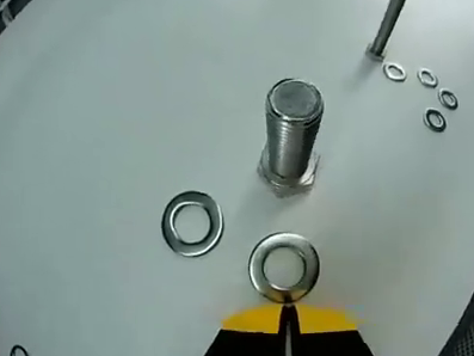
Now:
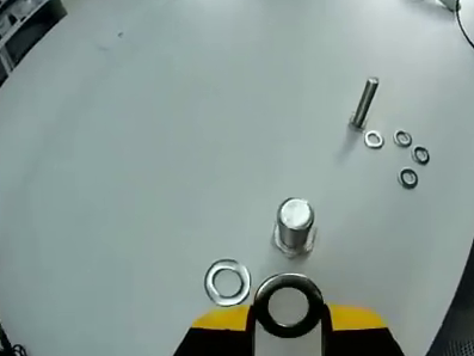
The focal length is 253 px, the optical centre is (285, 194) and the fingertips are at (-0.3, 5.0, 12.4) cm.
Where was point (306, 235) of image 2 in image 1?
[305, 160]
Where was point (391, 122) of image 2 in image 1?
[414, 58]
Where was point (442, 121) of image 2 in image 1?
[471, 71]
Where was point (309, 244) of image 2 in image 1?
[309, 176]
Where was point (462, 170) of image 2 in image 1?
out of view
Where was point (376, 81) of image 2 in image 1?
out of view
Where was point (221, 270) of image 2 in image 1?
[185, 205]
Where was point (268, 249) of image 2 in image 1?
[252, 183]
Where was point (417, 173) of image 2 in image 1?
[444, 117]
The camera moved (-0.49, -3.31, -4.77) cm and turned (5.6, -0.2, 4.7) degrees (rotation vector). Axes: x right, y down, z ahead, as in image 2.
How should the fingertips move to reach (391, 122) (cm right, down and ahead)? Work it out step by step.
Same point in image 1: (414, 58)
Lens distortion: too large to triangulate
Depth ≈ 23.2 cm
Right of the camera ≈ 10.7 cm
Down from the camera ≈ -7.2 cm
Offset = (right, down, depth) - fingertips = (10.7, -7.2, 23.2) - (-0.3, 5.0, 12.4) = (11.0, -12.2, 10.8) cm
Would closing now pinch that exact spot? no
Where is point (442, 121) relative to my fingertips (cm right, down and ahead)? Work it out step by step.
Same point in image 1: (471, 71)
Lens distortion: too large to triangulate
Depth ≈ 23.5 cm
Right of the camera ≈ 17.6 cm
Down from the camera ≈ -8.1 cm
Offset = (right, down, depth) - fingertips = (17.6, -8.1, 23.5) - (-0.3, 5.0, 12.4) = (17.9, -13.1, 11.1) cm
Would closing now pinch that exact spot? no
